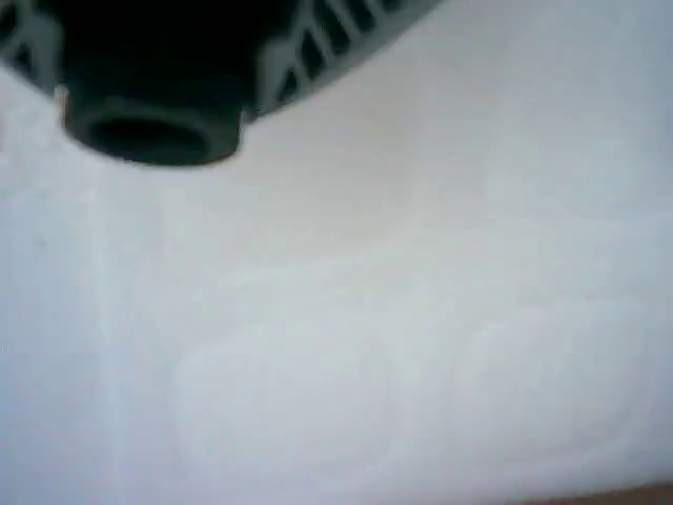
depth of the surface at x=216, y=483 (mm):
175
